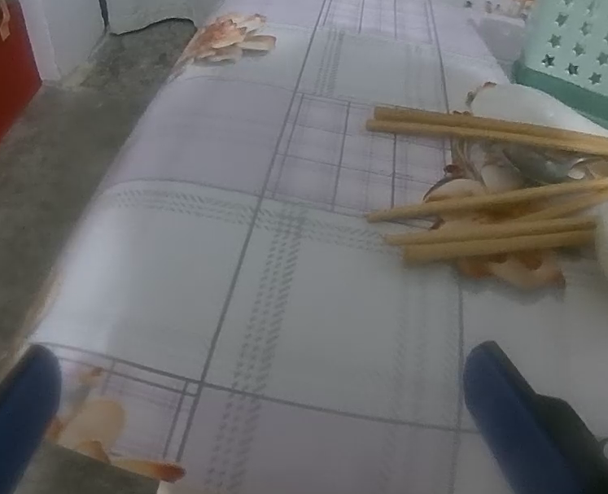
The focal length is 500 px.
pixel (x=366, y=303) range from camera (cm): 20.6
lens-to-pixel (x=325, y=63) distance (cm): 32.9
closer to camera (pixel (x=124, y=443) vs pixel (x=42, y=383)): pixel (x=42, y=383)
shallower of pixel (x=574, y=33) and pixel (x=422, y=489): pixel (x=422, y=489)
